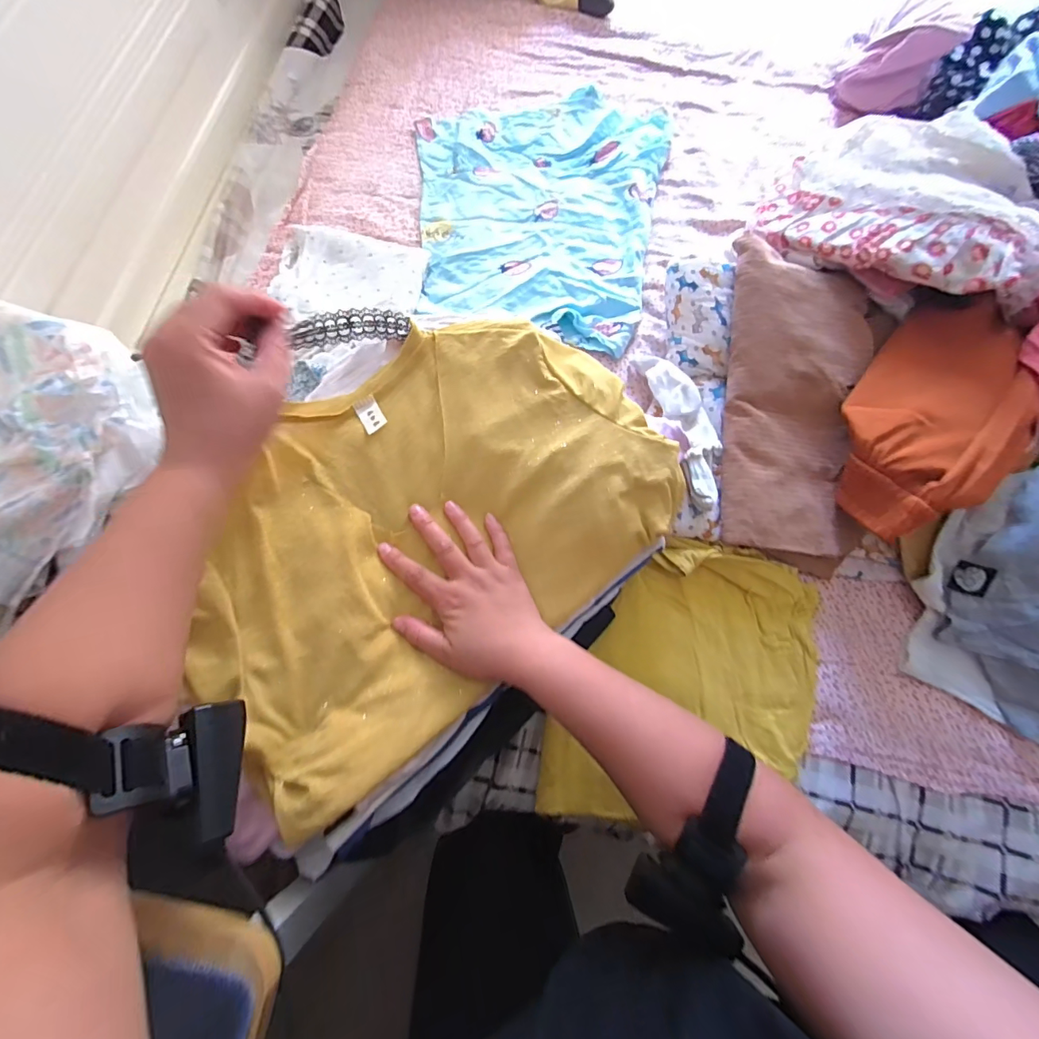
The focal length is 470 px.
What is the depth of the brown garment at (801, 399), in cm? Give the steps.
Opposite edges: (820, 271), (801, 571)
Real span: about 31.4 cm
Span in the image = sqrt((820 - 801)^2 + (571 - 271)^2) = 301 px
Depth = focal length * real span / span in the image = 470 * 31.4 / 301 = 49.0 cm
